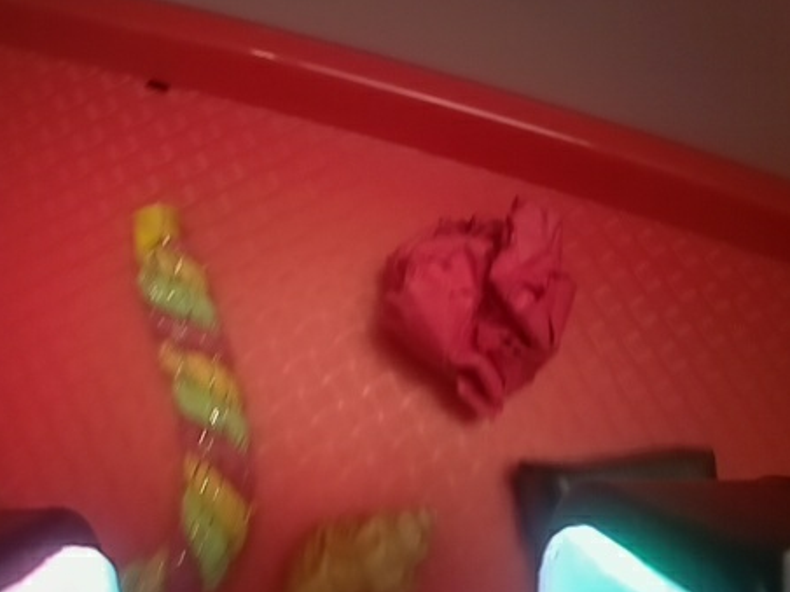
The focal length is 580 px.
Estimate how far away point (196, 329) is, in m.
0.16
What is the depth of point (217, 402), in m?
0.15
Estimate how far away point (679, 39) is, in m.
0.16
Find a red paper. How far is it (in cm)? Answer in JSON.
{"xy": [483, 304], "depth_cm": 14.4}
